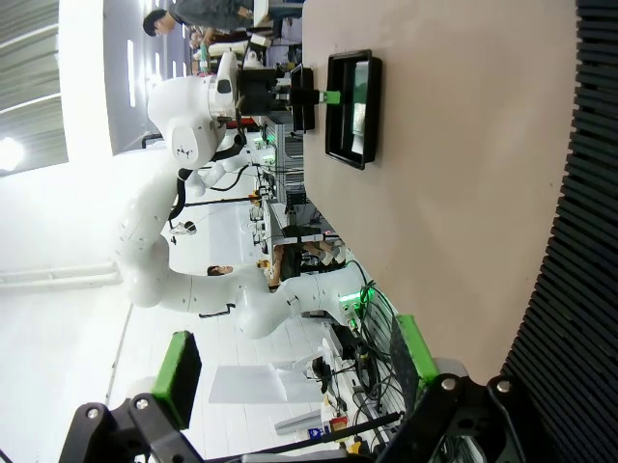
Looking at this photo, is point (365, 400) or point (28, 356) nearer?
point (365, 400)

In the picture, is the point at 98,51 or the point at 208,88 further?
the point at 98,51

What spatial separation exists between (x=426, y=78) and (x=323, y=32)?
0.460 m

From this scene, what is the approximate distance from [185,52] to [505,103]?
7667mm

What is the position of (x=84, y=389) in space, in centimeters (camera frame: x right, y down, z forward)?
(-217.0, 144.8, 266.6)

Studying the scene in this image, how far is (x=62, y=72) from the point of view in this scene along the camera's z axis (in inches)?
113.99

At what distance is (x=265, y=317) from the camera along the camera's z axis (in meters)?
0.977

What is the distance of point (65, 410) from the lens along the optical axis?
240.1 cm

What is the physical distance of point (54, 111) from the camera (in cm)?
308.1

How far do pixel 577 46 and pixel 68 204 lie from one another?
4.654 m

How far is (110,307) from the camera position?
146.58 inches

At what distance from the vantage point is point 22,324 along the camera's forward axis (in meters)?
3.196

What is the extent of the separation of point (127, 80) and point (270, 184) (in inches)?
115.82

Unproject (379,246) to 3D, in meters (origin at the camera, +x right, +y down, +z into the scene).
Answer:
(0.118, 0.012, 0.589)

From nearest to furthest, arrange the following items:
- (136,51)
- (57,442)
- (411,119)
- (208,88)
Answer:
(411,119) → (208,88) → (57,442) → (136,51)

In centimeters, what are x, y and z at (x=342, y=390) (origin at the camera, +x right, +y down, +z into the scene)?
(12.0, 55.4, 120.0)

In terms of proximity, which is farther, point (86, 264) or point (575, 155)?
point (86, 264)

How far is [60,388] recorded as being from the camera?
2596mm

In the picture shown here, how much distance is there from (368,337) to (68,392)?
3.196m

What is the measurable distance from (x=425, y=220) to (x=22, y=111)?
4.540 metres

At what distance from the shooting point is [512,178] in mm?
277

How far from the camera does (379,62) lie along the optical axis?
48.2cm

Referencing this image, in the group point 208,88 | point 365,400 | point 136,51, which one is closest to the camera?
point 208,88
